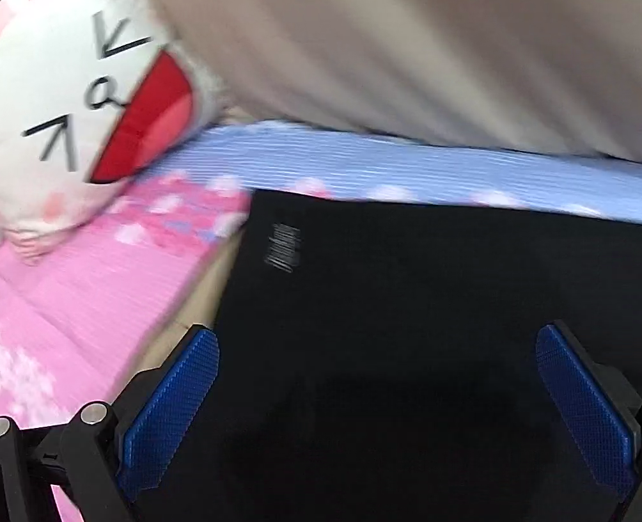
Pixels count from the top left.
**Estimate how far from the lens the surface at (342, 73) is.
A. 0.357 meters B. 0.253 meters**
A

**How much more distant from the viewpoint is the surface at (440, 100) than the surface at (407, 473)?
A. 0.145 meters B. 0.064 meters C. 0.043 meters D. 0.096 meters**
A

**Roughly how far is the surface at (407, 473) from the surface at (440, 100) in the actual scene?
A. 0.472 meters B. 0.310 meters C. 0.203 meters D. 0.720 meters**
B

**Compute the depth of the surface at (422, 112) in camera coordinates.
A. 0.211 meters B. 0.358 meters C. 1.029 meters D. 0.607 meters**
B

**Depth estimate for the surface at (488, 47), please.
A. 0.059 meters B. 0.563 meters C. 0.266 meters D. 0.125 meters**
C

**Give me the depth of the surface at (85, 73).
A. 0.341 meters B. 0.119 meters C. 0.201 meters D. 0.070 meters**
A

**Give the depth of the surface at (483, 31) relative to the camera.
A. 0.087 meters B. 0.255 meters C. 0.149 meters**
B

